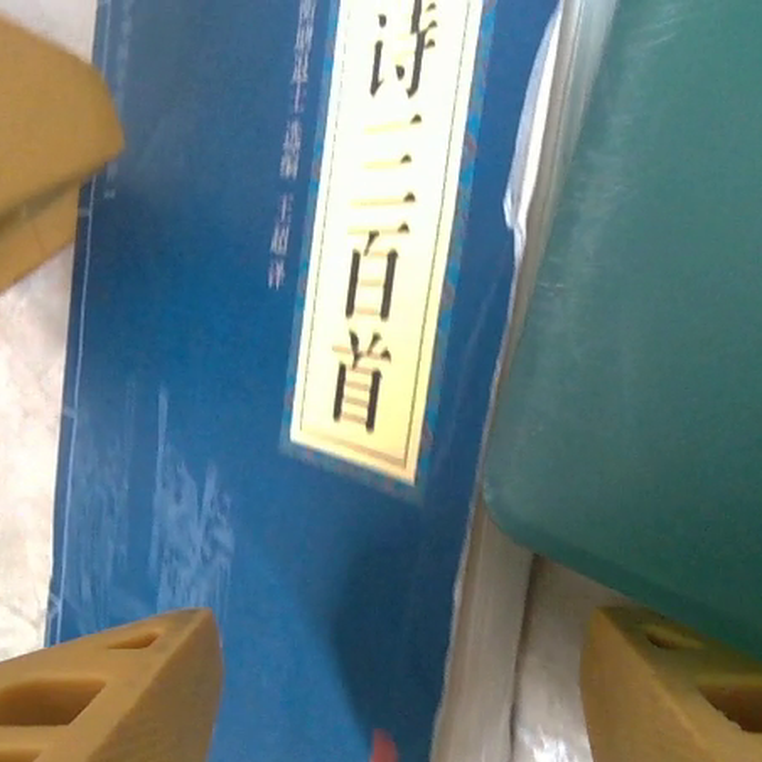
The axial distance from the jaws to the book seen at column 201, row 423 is 51 mm.
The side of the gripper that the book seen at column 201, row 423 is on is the left.
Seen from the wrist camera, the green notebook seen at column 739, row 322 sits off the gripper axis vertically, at 51 mm up.
